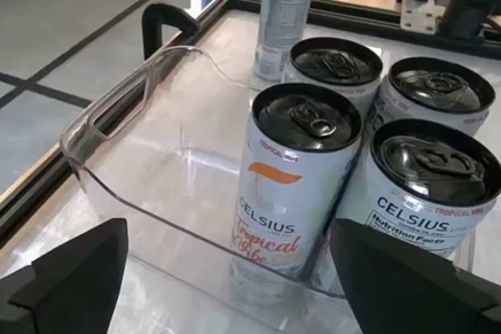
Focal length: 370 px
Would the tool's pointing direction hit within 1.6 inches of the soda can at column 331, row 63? no
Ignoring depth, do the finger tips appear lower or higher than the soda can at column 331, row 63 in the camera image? The finger tips are lower in the camera image.
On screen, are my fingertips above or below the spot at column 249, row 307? In the picture, the fingertips are above the spot at column 249, row 307.
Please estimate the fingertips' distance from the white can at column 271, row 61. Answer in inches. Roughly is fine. I'd put it at 13 inches.
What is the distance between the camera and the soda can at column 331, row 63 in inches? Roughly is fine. That's 9 inches.
